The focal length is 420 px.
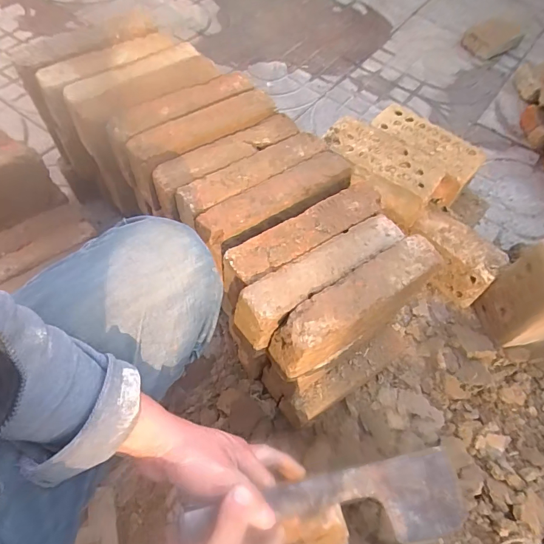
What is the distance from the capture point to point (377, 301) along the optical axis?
48.5 cm

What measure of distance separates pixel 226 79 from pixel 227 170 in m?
0.212

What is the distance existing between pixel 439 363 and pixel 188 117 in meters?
0.619

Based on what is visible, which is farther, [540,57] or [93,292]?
[540,57]

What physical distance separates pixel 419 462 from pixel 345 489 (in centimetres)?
12.7

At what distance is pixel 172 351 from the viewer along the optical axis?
1.294ft

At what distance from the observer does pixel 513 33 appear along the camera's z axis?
145.2 centimetres

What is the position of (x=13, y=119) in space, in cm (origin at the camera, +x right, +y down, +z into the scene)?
(-67.7, -40.0, 109.8)

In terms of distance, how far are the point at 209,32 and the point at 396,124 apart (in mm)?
919

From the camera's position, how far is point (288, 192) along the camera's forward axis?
55.9cm

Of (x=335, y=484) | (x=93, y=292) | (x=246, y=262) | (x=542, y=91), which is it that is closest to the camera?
(x=93, y=292)

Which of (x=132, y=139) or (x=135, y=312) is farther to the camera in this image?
(x=132, y=139)

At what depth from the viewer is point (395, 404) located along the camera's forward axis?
763 millimetres

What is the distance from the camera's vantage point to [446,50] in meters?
1.469

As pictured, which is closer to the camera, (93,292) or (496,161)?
(93,292)

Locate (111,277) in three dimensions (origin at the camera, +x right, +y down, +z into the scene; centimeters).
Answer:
(-14.0, 0.5, 36.6)

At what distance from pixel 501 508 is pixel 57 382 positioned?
2.249 feet

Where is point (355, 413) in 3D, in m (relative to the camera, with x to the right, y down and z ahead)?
(0.150, 0.254, 0.751)

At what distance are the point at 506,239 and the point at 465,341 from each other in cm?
36.7

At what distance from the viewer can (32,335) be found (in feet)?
0.979

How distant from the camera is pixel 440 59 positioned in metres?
1.431

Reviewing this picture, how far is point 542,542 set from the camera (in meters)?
0.628

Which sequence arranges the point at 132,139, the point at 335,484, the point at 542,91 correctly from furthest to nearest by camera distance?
the point at 542,91, the point at 132,139, the point at 335,484
